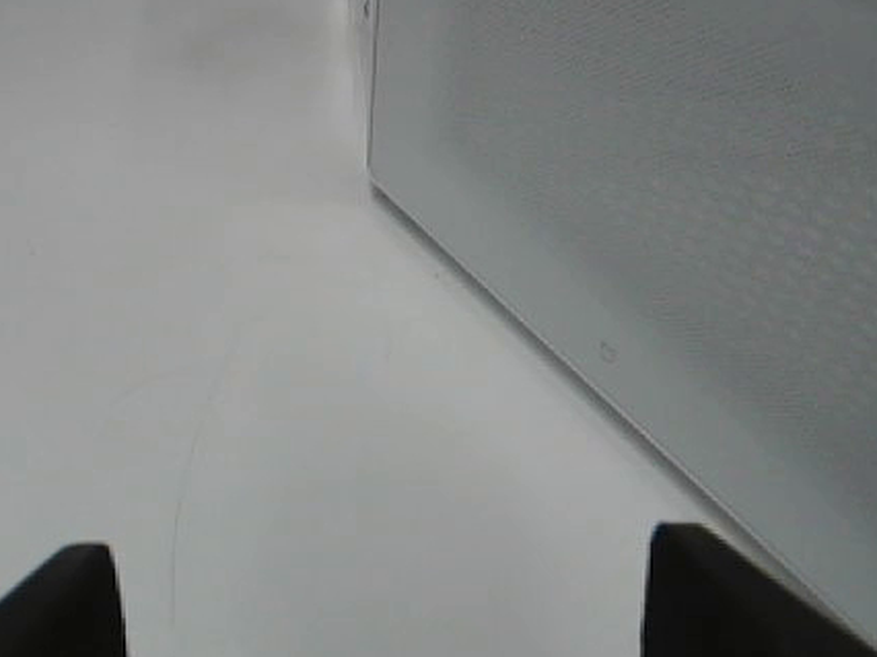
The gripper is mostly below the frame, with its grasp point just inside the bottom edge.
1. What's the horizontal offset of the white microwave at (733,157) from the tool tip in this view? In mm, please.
Maybe 119 millimeters right.
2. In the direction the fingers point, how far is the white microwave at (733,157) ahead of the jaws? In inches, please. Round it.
9 inches ahead.
